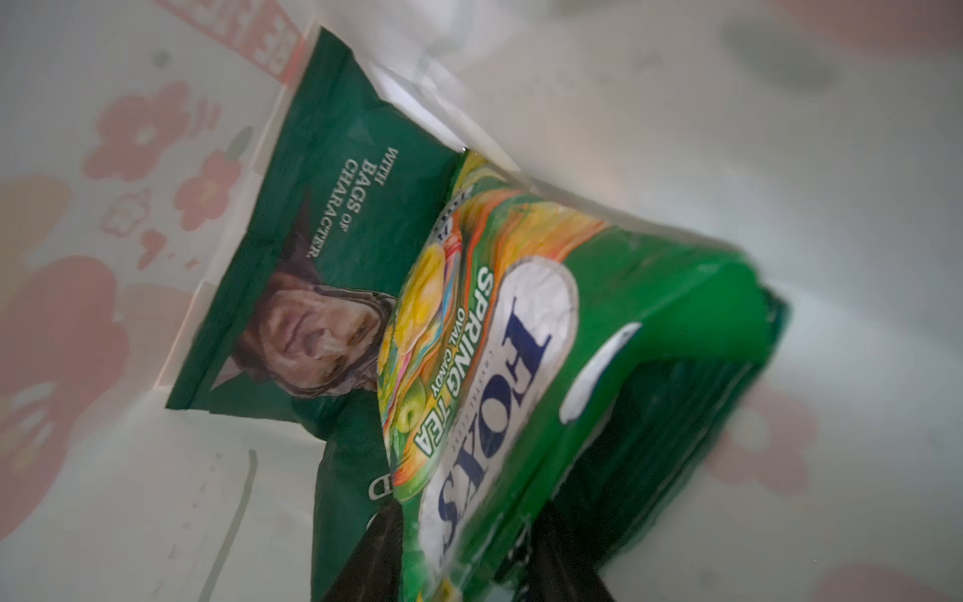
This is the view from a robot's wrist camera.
Q: Along the line the hand is pointing, how far ahead of the fingertips does the dark green crisp bag at <312, 250> lie? Reply in plain English.
A: About 9.1 cm, forward only.
Q: Where's the dark green crisp bag at <312, 250> relative to the claw, left or right? Reply in plain English.
A: From what I can see, left.
